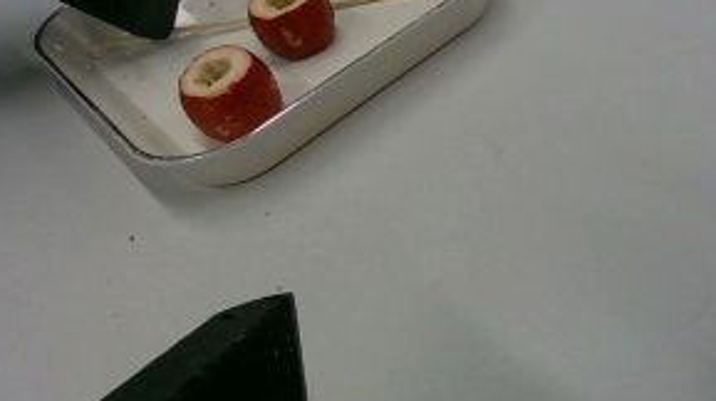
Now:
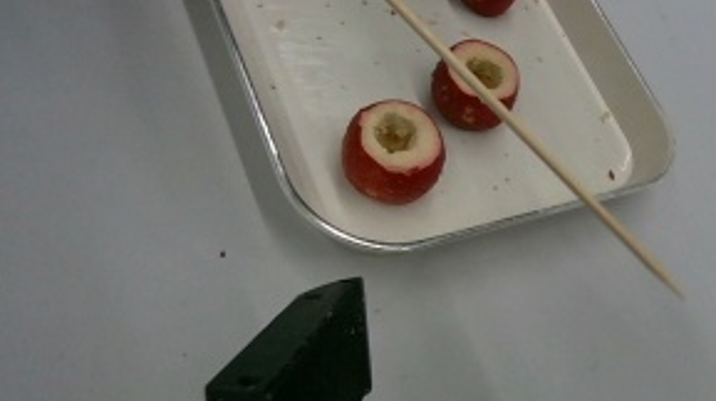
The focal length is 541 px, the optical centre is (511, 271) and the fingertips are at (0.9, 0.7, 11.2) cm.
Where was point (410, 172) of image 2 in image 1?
[229, 88]
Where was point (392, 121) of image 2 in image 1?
[208, 66]
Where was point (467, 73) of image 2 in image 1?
[267, 7]
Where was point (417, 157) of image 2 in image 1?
[232, 75]
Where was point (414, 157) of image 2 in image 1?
[230, 76]
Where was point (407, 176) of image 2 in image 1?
[229, 94]
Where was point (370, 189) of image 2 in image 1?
[219, 128]
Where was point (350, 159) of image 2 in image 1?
[189, 112]
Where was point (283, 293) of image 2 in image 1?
[189, 254]
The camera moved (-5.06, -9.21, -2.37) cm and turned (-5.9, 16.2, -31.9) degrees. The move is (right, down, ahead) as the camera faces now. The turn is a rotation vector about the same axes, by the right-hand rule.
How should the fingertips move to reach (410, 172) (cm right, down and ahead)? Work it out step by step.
In image 1: (229, 88)
Lens distortion: small
Corrected for the turn = (229, 88) rotated by (5.9, -16.2, 31.9) degrees = (186, -219)
Shift in y = -219 - 172 = -391 px
Pixels from centre = -219 - 271 = -490 px
Depth = (focal length · move down - pixels from centre · move ahead) / shift = (541 · (-9.21) - (-490) · (-2.37)) / (-391) = (-4982.61 - 1161.3) / (-391) = -6143.91 / (-391) = 15.7 cm
Right of the camera = (x - centre x) · depth / focal length = (410 - 511) · 15.7 / 541 = -2.9 cm
Down from the camera = (y - centre y) · depth / focal length = (172 - 271) · 15.7 / 541 = -2.9 cm
Offset = (right, down, depth) - fingertips = (-2.9, -2.9, 15.7) - (0.9, 0.7, 11.2) = (-3.8, -3.6, 4.5) cm
Would the fingertips close on that exact spot? no
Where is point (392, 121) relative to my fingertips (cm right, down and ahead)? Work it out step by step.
In image 1: (208, 66)
Lens distortion: small
Corrected for the turn = (208, 66) rotated by (5.9, -16.2, 31.9) degrees = (174, -264)
Shift in y = -264 - 121 = -385 px
Pixels from centre = -264 - 271 = -535 px
Depth = (focal length · move down - pixels from centre · move ahead) / shift = (541 · (-9.21) - (-535) · (-2.37)) / (-385) = (-4982.61 - 1267.95) / (-385) = -6250.56 / (-385) = 16.2 cm
Right of the camera = (x - centre x) · depth / focal length = (392 - 511) · 16.2 / 541 = -3.6 cm
Down from the camera = (y - centre y) · depth / focal length = (121 - 271) · 16.2 / 541 = -4.5 cm
Offset = (right, down, depth) - fingertips = (-3.6, -4.5, 16.2) - (0.9, 0.7, 11.2) = (-4.5, -5.2, 5.0) cm
Would the fingertips close on that exact spot? no
